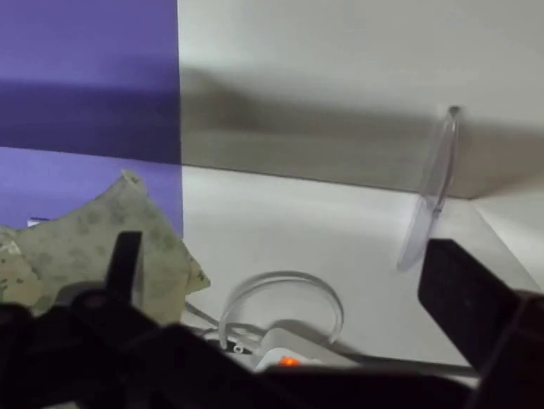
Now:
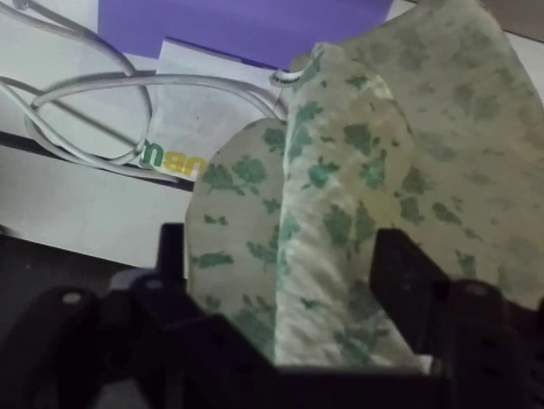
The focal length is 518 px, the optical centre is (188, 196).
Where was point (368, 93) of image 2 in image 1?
[3, 252]
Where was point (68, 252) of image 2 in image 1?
out of view
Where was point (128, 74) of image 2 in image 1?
hidden
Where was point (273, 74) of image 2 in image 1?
hidden
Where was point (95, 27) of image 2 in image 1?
out of view
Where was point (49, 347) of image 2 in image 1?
on the gripper
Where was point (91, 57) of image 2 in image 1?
out of view
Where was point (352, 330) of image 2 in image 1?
out of view
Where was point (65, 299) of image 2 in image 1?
on the gripper
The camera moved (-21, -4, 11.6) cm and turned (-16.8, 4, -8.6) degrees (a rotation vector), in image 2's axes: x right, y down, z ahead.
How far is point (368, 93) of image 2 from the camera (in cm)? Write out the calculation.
In image 1: (3, 252)
Lens distortion: small
Corrected for the turn = (3, 252) rotated by (16.8, -4, 8.6) degrees = (-38, 66)
Shift in x = -38 - 368 = -406 px
Pixels from centre = -38 - 188 = -226 px
Depth = (focal length * move right - pixels from centre * move ahead) / shift = (518 * (-21) - (-226) * 11.6) / (-406) = (-10878 - (-2621.6)) / (-406) = -8256.4 / (-406) = 20.3 cm
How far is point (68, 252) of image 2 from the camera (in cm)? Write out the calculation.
In image 1: out of view, so can't triangulate
Depth ≈ 74.2 cm
